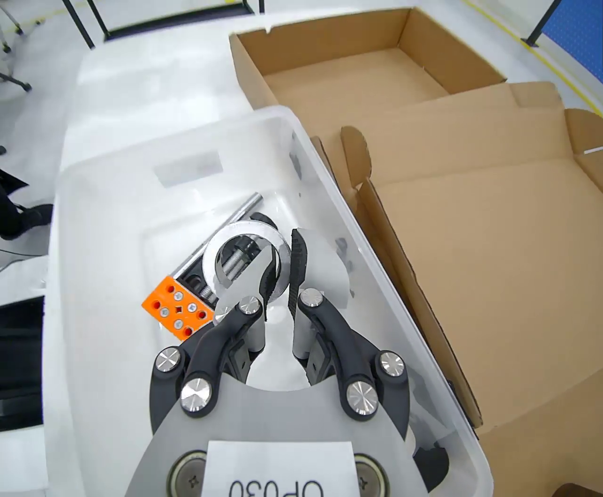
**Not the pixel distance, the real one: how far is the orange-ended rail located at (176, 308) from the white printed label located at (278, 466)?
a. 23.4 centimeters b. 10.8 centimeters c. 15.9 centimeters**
c. 15.9 centimeters

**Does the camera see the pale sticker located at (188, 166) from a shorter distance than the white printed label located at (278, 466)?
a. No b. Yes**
a. No

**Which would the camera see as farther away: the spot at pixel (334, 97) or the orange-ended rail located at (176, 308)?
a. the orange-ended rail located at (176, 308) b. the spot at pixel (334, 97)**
b. the spot at pixel (334, 97)

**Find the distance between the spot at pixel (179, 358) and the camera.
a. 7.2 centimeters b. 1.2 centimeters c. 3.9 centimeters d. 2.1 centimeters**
a. 7.2 centimeters

